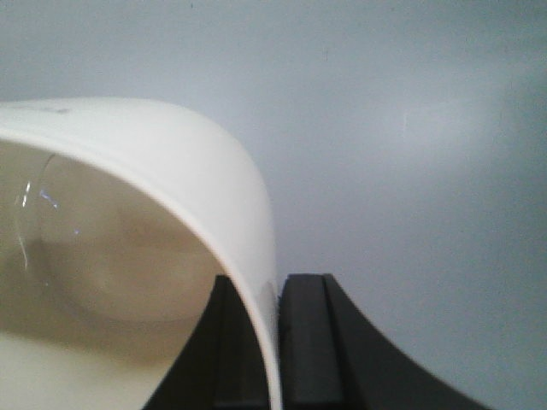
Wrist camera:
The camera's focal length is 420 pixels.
The z-distance from the camera to the white bin at (172, 163) is 12 cm.
Along the camera's viewing axis, the surface at (373, 280) is 112 cm out.
The image puts the surface at (388, 151) at a depth of 114 cm.
Out of the surface at (378, 203) and the surface at (252, 283), the one further from the camera is the surface at (378, 203).
Taking depth into account, the surface at (373, 280) and the white bin at (172, 163) are 108 cm apart.
